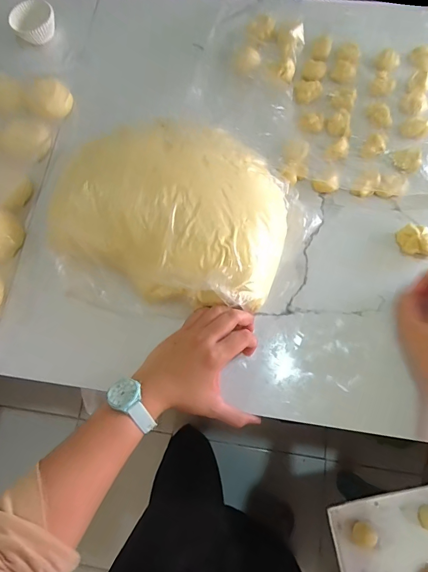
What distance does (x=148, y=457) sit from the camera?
1.078m

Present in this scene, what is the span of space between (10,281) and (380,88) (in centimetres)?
53.6

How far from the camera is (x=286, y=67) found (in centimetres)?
48.7

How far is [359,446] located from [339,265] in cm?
88.7

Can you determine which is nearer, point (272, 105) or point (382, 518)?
point (272, 105)

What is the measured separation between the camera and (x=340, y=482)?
107.6 cm

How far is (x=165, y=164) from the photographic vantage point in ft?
1.299

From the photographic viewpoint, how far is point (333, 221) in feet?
1.457

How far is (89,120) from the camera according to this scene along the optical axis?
506mm

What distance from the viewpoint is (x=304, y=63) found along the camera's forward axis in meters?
0.508

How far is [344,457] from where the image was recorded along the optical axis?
1093 mm

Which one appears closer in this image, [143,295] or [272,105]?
[143,295]

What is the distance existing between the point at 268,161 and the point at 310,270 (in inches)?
5.43

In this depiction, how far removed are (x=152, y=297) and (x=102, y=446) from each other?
15.7cm

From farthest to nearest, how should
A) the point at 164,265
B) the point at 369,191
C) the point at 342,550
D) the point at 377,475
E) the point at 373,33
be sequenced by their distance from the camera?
1. the point at 377,475
2. the point at 342,550
3. the point at 373,33
4. the point at 369,191
5. the point at 164,265

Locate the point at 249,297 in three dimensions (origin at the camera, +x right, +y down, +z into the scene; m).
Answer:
(0.037, 0.012, 0.376)

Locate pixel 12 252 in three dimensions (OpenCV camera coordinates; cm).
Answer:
(-24.6, -4.0, 44.0)

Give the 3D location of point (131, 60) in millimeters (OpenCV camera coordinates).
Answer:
(-141, -384, 626)

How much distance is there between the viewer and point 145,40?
648mm

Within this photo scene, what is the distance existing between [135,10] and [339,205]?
1.643ft

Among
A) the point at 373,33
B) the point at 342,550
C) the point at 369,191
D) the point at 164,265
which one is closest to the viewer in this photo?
the point at 164,265

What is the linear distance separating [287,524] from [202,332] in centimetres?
96.9
